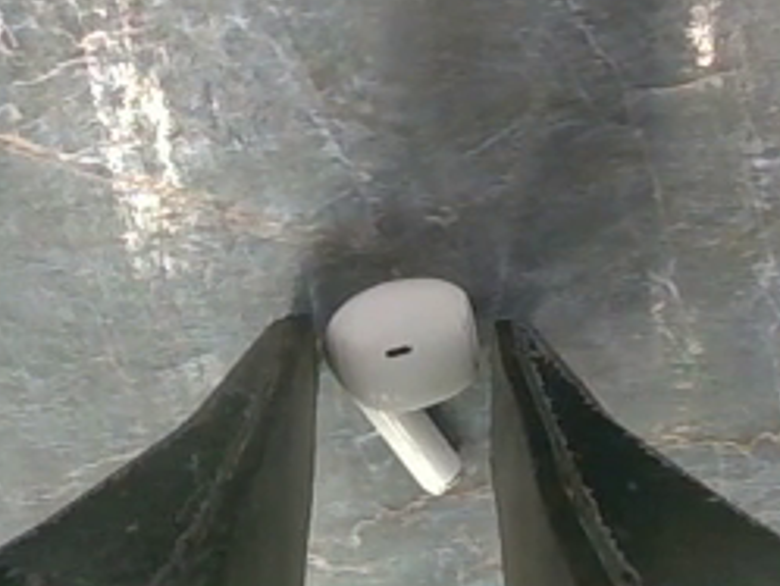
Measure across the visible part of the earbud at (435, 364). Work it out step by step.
Real size ≈ 1.6 cm
Opposite edges: (369, 416), (473, 335)
Apparent size = √((473 − 369)² + (416 − 335)²) = 132 px
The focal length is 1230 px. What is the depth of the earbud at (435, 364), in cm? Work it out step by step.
Distance from the camera = focal length × real size ÷ apparent size = 1230 × 1.6 ÷ 132 = 14.9 cm
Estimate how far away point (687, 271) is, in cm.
14.6
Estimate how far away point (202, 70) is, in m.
0.14
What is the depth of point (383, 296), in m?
0.14
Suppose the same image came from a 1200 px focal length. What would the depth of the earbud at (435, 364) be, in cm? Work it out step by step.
Distance from the camera = focal length × real size ÷ apparent size = 1200 × 1.6 ÷ 132 = 14.5 cm
